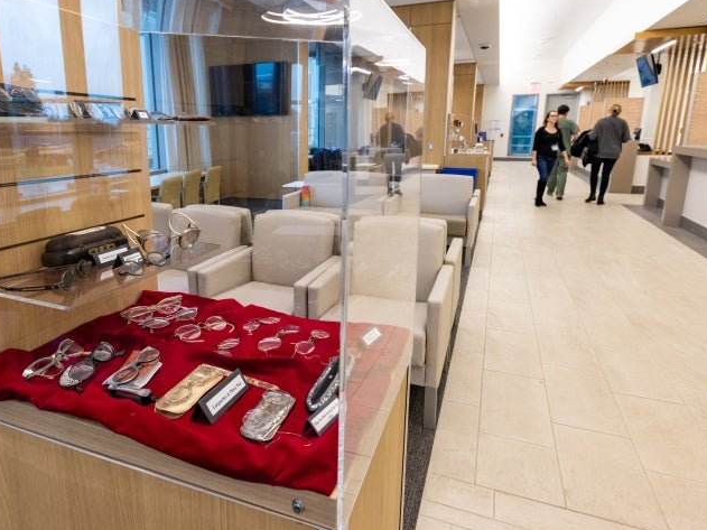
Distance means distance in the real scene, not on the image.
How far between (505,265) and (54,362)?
467 centimetres

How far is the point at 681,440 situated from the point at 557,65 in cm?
1708

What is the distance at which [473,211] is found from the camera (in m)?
4.70

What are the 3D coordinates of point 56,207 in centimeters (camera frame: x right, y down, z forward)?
(-72, -14, 104)

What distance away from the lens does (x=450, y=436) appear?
236 centimetres

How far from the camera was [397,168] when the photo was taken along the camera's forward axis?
133cm

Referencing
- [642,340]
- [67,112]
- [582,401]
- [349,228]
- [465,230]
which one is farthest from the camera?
[465,230]

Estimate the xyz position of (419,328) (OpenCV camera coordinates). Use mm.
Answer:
(292, 291, 2265)

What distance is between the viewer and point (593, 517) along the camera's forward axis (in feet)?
6.42

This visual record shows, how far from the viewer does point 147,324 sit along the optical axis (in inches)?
44.9

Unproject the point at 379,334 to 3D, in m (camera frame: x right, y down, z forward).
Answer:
(0.05, 0.14, 1.00)

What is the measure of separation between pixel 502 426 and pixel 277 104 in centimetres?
191

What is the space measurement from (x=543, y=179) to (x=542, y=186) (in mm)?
143

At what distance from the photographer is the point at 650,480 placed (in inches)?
85.6

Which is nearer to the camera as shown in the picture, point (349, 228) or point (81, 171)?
point (349, 228)

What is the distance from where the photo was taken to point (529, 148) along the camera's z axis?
18.9m

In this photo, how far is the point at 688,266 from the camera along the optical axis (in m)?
5.21

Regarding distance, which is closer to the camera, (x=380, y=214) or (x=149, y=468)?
(x=149, y=468)

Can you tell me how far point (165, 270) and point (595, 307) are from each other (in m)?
3.73

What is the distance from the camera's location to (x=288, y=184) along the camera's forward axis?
4.54 feet

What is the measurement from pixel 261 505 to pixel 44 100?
95cm

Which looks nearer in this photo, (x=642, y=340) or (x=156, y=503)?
(x=156, y=503)

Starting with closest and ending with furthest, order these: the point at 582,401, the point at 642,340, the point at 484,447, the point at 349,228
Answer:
the point at 349,228 → the point at 484,447 → the point at 582,401 → the point at 642,340
